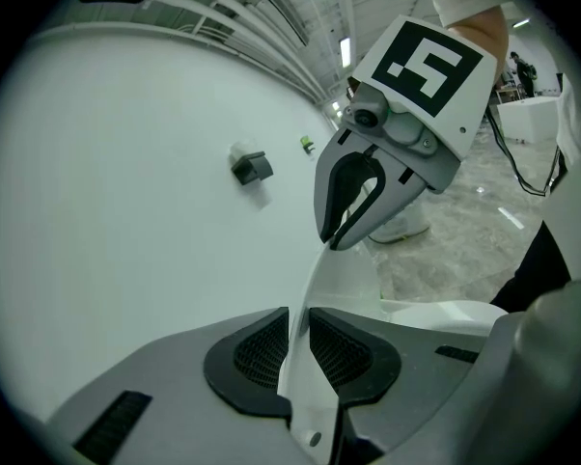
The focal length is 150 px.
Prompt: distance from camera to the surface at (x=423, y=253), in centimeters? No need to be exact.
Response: Looks like 84 centimeters.

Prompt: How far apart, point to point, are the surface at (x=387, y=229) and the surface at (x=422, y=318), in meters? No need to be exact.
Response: That's roughly 1.07 meters.

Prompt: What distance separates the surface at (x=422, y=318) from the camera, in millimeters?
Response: About 288 millimeters from the camera.

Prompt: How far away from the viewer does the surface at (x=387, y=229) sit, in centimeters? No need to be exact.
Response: It's about 119 centimeters away.

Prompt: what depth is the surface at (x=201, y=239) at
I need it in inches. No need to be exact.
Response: About 18 inches from the camera.

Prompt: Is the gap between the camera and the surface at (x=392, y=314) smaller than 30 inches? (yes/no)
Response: Yes.

